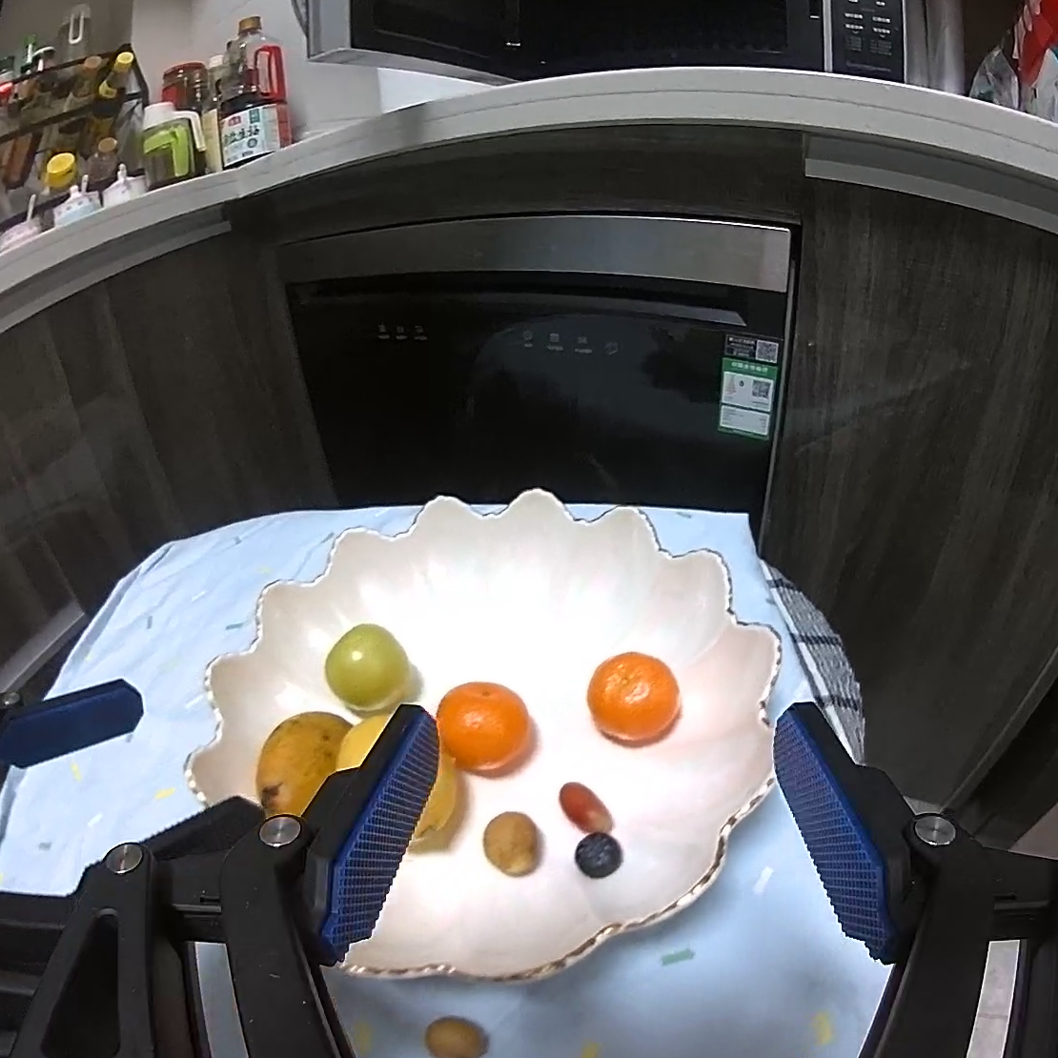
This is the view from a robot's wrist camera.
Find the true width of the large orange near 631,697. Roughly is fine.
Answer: 2 in
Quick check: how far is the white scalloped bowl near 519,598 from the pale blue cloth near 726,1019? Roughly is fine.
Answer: 10 in
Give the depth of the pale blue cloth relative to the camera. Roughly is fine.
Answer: 7 in
